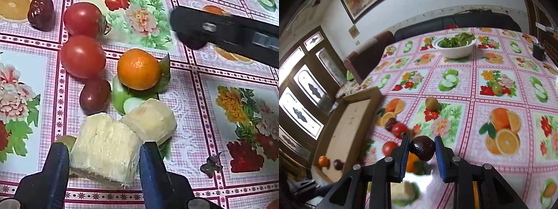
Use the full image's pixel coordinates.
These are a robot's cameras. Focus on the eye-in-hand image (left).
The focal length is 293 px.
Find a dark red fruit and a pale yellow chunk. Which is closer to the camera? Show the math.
Dark red fruit: at (94, 93), depth ~ 20.4 cm
Pale yellow chunk: at (103, 150), depth ~ 11.8 cm
Comparison: 11.8 < 20.4
Closer to the camera: pale yellow chunk
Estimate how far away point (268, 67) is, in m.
0.308
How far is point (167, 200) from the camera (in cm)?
8.3
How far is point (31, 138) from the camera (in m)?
0.188
